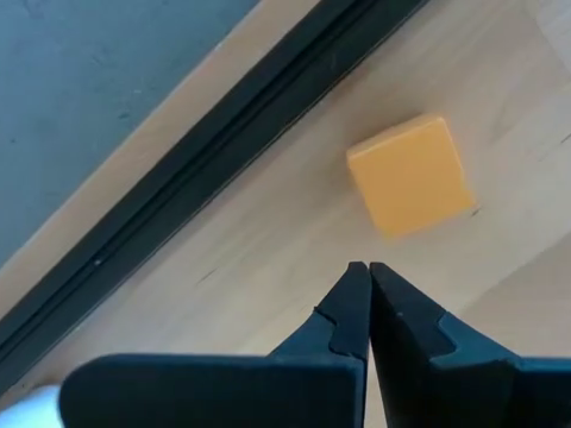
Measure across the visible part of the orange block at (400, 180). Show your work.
Real size ≈ 3.1 cm
Endpoints: (361, 197), (459, 156)
Apparent size = √((459 - 361)² + (197 - 156)²) = 106 px
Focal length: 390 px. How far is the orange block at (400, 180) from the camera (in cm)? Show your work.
Depth = focal length × real size / apparent size = 390 × 3.1 / 106 = 11.4 cm
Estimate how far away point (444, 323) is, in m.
0.07
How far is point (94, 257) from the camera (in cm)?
14.3
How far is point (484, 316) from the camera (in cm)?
15.9
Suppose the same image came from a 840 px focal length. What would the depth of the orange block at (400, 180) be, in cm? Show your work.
Depth = focal length × real size / apparent size = 840 × 3.1 / 106 = 24.6 cm
